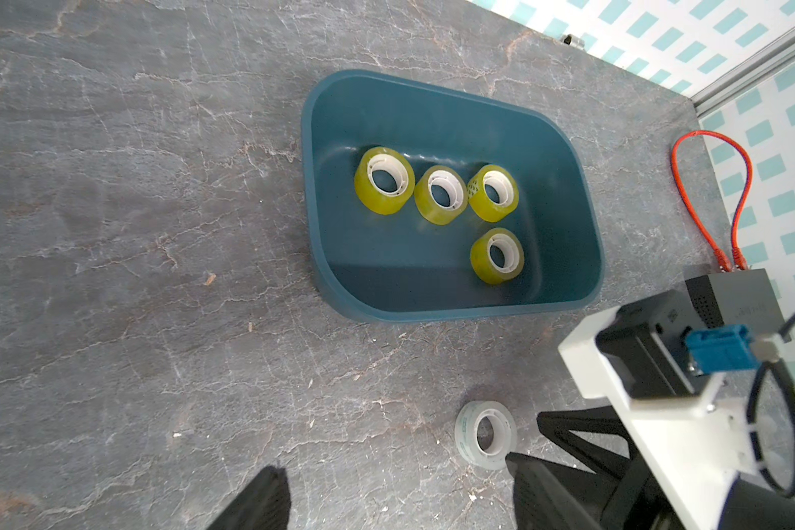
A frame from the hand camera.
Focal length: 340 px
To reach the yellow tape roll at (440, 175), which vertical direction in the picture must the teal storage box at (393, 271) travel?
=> up
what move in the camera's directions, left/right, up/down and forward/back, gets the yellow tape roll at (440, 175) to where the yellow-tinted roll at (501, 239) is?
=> right: 58 mm, down: 52 mm, forward: 11 mm
